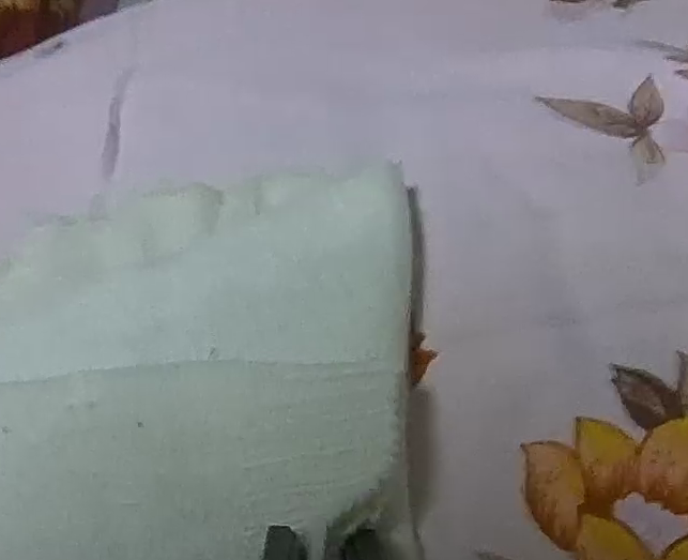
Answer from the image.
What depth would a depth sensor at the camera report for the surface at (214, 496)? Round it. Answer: Seen from the camera, the surface at (214, 496) lies at a depth of 16cm.
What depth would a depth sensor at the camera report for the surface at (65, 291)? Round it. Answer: Seen from the camera, the surface at (65, 291) lies at a depth of 25cm.
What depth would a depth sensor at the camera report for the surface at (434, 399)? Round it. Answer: Seen from the camera, the surface at (434, 399) lies at a depth of 19cm.
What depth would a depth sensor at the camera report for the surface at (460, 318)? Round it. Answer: Seen from the camera, the surface at (460, 318) lies at a depth of 21cm.
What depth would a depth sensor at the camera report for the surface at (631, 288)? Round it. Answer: Seen from the camera, the surface at (631, 288) lies at a depth of 20cm.
